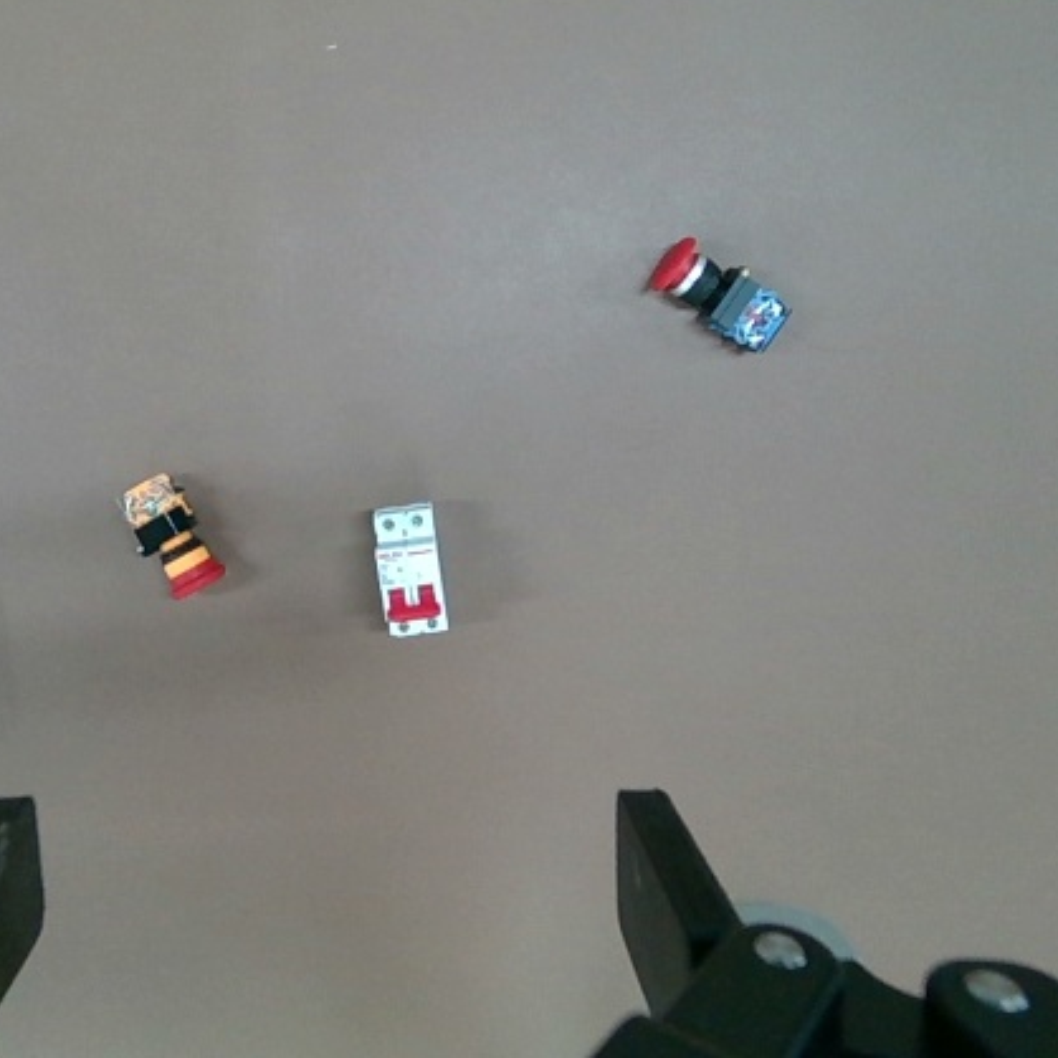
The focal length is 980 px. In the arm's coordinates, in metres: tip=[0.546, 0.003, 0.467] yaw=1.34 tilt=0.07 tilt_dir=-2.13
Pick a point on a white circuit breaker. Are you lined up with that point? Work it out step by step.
White circuit breaker: at (406, 532)
Where the gripper would land: (418, 478)
Gap right in the image ≈ -0.006 m
Gap up in the image ≈ -0.028 m
Image right, in the arm's axes = (cos(yaw), sin(yaw)) = (cos(1.34), sin(1.34)) = (0.229, 0.973)
Image up, in the arm's axes = (-sin(yaw), cos(yaw)) = (-0.973, 0.229)
Move = gap right * image right + gap up * image up = -0.006 * (0.229, 0.973) + (-0.028) * (-0.973, 0.229) = (0.026, -0.012) m
New position = tip + move = (0.546, 0.003) + (0.026, -0.012) = (0.572, -0.009) m
Length of the move = sqrt(0.026^2 + (-0.012)^2) = 0.029 m
Lined up (within 0.02 m)? 0.029 >= 0.02, so no
